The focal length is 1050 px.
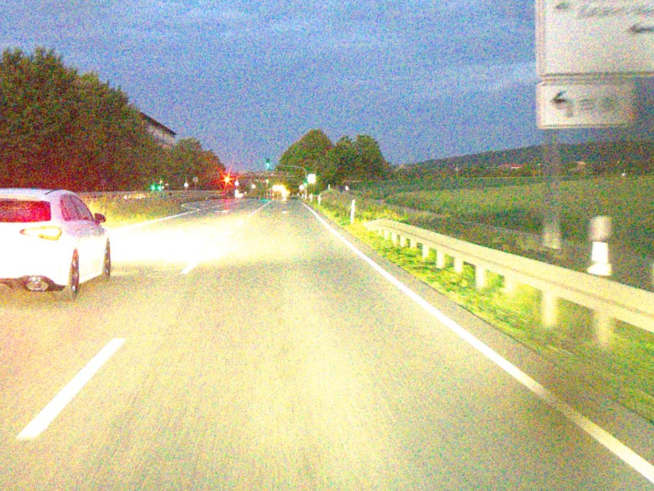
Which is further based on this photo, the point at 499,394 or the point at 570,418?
the point at 499,394

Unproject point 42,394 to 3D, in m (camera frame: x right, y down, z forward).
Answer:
(-2.07, 1.03, 7.66)

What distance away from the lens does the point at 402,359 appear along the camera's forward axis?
955 centimetres

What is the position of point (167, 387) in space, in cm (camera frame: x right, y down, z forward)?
(-122, 103, 808)

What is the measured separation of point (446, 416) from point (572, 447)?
0.99 meters

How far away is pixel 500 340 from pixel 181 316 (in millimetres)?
3797

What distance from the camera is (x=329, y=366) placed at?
914cm

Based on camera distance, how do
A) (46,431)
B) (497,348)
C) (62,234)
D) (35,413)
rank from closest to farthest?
(46,431), (35,413), (497,348), (62,234)

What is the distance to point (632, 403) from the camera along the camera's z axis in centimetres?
779

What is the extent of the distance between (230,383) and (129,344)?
2292 mm

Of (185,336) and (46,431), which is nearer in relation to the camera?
(46,431)

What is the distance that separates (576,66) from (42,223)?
7364 millimetres

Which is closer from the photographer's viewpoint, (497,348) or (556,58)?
(497,348)

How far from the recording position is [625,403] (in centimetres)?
775

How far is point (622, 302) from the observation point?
9.59 m

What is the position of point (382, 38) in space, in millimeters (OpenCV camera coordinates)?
(778, -2797, 14806)

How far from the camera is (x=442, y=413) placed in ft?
23.7

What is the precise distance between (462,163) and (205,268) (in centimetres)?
635

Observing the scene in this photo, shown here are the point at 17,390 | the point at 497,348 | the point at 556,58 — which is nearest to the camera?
the point at 17,390

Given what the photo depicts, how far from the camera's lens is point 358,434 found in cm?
656

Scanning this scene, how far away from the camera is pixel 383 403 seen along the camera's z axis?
760cm

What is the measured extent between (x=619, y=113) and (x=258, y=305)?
5.51m

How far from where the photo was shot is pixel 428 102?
14.8m
